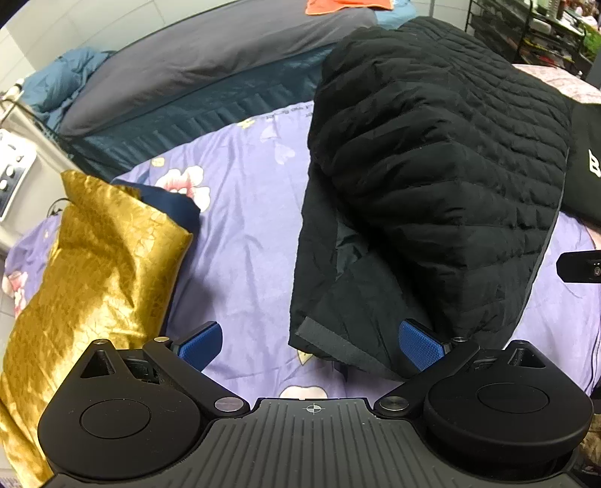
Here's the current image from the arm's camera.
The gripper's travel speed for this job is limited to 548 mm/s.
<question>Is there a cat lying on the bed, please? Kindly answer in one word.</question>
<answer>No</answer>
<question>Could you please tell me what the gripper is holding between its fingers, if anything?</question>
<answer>The gripper isn't holding anything between its fingers.</answer>
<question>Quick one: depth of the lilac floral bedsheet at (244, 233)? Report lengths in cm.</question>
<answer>42.4 cm</answer>
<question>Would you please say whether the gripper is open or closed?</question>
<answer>The gripper is open.</answer>
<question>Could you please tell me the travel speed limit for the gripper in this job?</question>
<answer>The gripper's travel speed limit is 548 mm/s.</answer>
